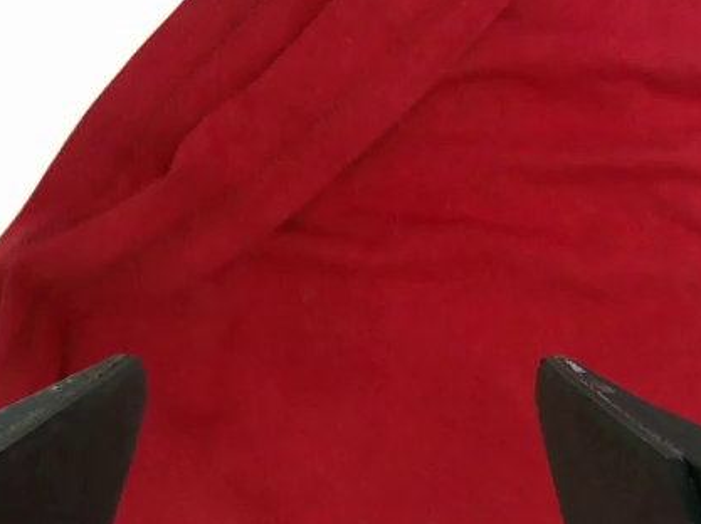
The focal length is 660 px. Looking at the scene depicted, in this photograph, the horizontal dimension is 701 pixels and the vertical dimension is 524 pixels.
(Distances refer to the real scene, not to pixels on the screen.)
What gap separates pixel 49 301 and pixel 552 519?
22.9 centimetres

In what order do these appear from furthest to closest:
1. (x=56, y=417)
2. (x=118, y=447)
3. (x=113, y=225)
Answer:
1. (x=113, y=225)
2. (x=118, y=447)
3. (x=56, y=417)

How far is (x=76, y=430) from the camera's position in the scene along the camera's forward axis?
11.7 cm

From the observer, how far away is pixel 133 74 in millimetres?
258

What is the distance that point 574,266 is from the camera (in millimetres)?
289

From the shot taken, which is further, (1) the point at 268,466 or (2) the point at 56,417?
(1) the point at 268,466

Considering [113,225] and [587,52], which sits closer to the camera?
[113,225]

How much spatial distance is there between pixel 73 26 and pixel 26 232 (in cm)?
8.0

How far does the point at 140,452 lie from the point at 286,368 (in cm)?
6.6

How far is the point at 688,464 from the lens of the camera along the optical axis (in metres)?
0.083

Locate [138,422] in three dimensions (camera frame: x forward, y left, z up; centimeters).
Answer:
(15.2, 4.9, -3.7)

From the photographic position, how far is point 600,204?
290 millimetres

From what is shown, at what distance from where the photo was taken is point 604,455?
10.9 cm

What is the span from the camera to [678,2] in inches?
11.67

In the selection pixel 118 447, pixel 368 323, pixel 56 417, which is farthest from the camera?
pixel 368 323

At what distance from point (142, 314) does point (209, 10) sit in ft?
0.397

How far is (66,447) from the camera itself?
0.371 ft

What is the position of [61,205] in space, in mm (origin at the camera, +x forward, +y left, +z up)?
(250, 108, 21)

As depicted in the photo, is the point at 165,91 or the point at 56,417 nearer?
the point at 56,417

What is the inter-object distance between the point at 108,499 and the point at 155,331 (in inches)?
5.30

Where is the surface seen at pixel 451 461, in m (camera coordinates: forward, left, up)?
(0.283, -0.044, -0.086)

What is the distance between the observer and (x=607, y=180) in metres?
0.290

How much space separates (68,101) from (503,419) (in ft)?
0.718
